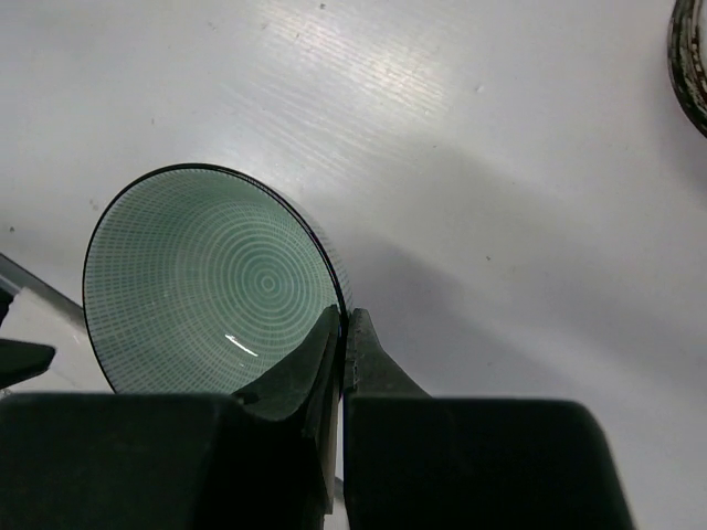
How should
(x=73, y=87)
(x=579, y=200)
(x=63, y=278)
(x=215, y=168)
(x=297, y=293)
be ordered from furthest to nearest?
(x=63, y=278), (x=73, y=87), (x=579, y=200), (x=297, y=293), (x=215, y=168)

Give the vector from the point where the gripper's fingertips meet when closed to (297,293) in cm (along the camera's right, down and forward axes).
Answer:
(-2.3, -0.5, 4.1)

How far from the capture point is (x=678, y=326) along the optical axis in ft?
0.816

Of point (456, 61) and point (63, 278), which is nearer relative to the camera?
point (456, 61)

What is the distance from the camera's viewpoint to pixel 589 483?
3.0 centimetres

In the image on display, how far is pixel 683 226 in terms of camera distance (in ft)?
0.785

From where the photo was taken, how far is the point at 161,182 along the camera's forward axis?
6.13 inches

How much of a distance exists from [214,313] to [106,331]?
4.4 cm

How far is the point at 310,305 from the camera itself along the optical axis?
0.616 feet

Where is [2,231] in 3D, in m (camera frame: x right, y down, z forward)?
(-0.300, -0.027, 0.358)

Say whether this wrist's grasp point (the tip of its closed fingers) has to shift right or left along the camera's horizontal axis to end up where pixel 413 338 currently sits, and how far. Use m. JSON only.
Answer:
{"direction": "right", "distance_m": 0.039}

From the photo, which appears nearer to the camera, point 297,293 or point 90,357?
point 297,293

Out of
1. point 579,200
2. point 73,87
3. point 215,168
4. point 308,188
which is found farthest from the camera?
point 73,87

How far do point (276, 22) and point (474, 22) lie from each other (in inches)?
4.80

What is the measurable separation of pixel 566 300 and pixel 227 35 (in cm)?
27.3

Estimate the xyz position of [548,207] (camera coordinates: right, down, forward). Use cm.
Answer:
(10.9, -3.3, 25.4)

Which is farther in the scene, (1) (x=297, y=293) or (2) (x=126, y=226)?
(1) (x=297, y=293)

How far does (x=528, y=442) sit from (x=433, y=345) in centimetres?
26.0

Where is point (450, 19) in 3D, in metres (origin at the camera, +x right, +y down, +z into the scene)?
(0.051, -0.141, 0.248)

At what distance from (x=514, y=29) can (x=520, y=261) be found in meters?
0.132

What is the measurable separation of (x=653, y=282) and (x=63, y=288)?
426 mm

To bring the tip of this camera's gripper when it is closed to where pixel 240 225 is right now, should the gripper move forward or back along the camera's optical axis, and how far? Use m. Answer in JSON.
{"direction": "forward", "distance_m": 0.033}

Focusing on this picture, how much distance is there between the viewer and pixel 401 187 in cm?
27.2

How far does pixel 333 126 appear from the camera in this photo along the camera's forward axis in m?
0.276

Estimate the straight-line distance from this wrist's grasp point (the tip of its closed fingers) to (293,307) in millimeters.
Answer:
50

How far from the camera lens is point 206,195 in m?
0.169

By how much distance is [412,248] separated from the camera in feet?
0.911
